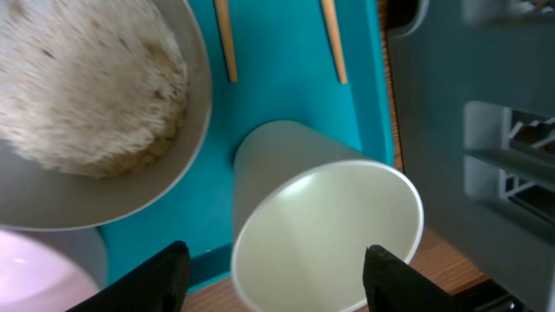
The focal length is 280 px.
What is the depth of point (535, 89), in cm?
10.5
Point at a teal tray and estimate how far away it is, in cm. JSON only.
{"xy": [286, 52], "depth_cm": 15.6}
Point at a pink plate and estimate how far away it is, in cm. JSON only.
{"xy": [35, 277], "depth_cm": 16.6}
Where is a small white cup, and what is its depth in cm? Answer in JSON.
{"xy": [321, 226], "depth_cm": 15.7}
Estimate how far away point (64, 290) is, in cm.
17.3
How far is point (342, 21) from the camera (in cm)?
15.4
